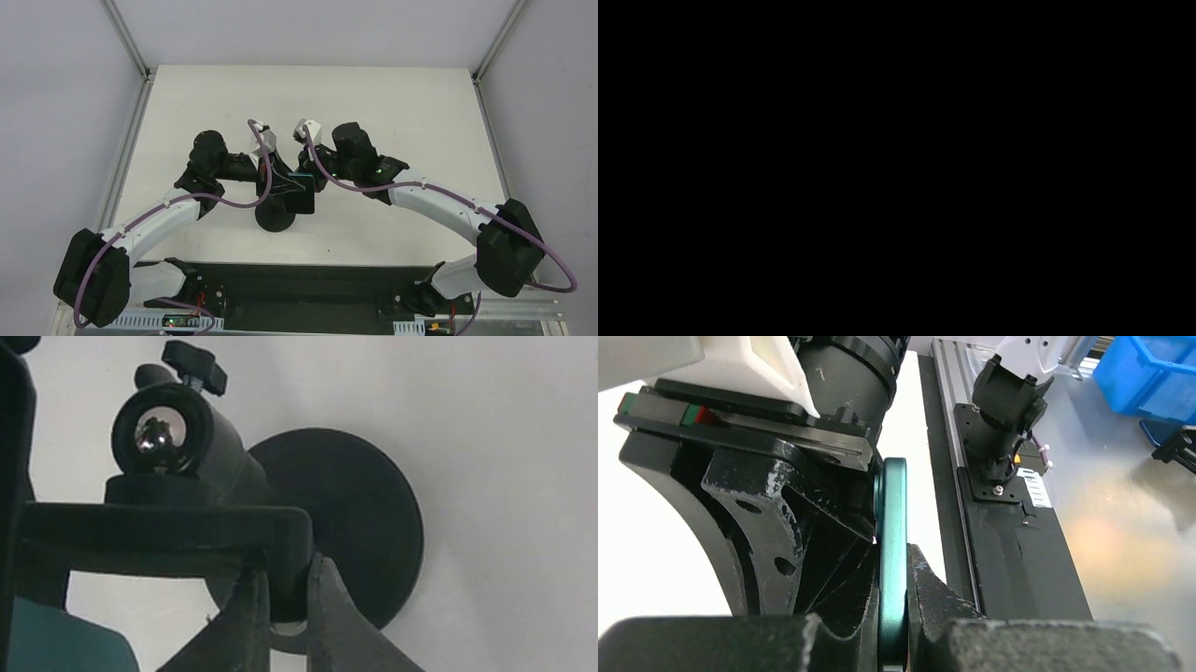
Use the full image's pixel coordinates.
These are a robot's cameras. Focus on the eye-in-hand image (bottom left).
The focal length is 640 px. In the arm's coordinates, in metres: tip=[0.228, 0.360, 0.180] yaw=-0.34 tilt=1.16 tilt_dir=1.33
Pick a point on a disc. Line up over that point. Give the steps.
Disc: pixel (353, 515)
Going straight down, the gripper lands at: (290, 575)
Error right in the image: about -0.007 m (as if seen from straight overhead; perspective puts the point's pixel right of the landing spot)
Error up in the image: about 0.053 m
Image right, in the arm's axes = (cos(yaw), sin(yaw)) = (cos(-0.34), sin(-0.34)) = (0.943, -0.333)
Image up, in the arm's axes = (-sin(yaw), cos(yaw)) = (0.333, 0.943)
Move = error right * image right + error up * image up = -0.007 * (0.943, -0.333) + 0.053 * (0.333, 0.943) = (0.011, 0.052) m
Target = tip + move = (0.228, 0.360) + (0.011, 0.052) = (0.239, 0.412) m
Length of the move = sqrt(0.011^2 + 0.052^2) = 0.053 m
Lined up before the move (within 0.02 m)? 0.053 >= 0.02, so no
